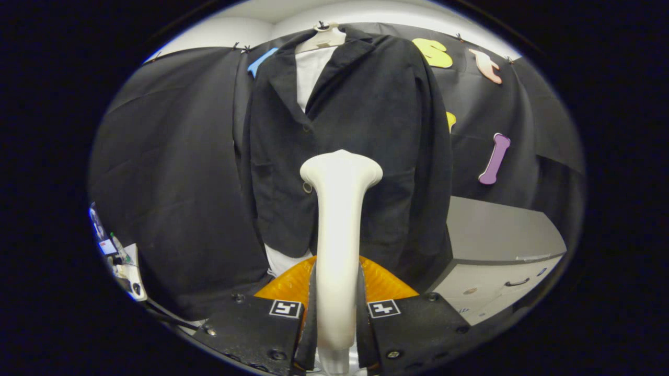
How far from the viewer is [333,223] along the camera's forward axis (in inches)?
4.94

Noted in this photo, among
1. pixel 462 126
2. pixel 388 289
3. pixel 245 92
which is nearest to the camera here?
pixel 388 289

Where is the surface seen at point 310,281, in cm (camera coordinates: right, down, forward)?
(-2.0, 7.1, 9.6)

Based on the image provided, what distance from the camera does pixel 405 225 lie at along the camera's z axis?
10.99 inches

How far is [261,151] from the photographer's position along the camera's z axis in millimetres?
347

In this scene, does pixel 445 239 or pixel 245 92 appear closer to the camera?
pixel 445 239

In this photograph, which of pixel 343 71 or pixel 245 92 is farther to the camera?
pixel 245 92

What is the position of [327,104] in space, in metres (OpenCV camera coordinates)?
(-0.020, -0.172, 0.258)

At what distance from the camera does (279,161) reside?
0.330 m

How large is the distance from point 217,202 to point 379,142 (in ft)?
3.220

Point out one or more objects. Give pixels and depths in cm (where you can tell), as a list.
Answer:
- white shirt (311,73): 26.3 cm
- black fabric blazer (360,130): 25.4 cm
- hanger (325,35)
- white plastic garment steamer (338,230): 12.2 cm

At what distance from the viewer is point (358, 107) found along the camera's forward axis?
0.244 metres

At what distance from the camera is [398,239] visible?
0.923ft

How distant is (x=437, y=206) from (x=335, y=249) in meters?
0.243

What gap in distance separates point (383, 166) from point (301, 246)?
0.831ft

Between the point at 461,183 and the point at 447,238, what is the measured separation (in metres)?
0.542

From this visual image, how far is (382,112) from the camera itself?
0.238 meters

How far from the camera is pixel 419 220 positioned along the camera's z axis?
293 mm
